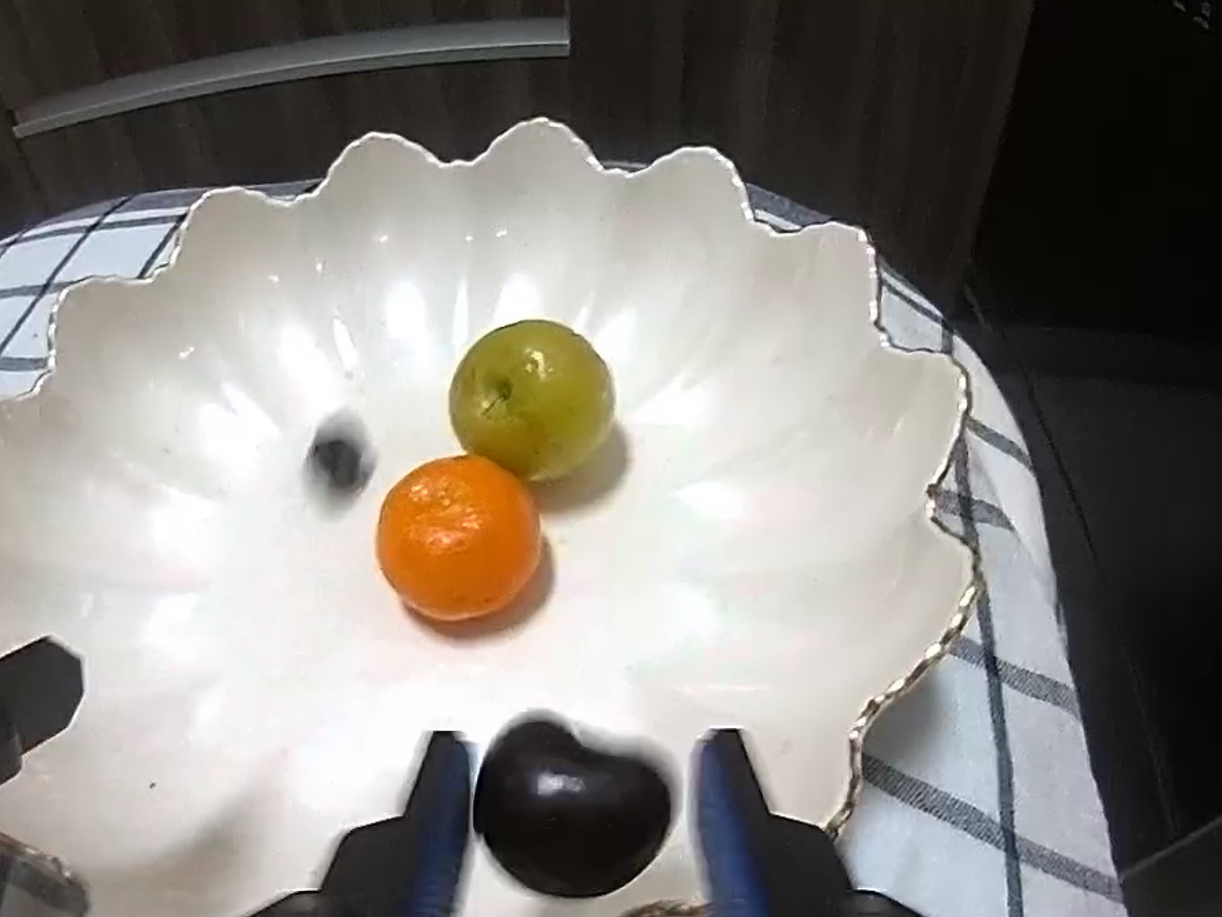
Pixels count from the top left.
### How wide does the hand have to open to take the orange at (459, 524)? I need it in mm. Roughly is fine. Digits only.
43

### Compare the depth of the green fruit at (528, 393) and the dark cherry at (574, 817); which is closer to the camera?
dark cherry

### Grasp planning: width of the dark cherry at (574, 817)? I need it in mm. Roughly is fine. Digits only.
26

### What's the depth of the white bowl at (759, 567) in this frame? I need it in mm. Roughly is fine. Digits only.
229

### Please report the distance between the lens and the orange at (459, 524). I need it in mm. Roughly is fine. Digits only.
213

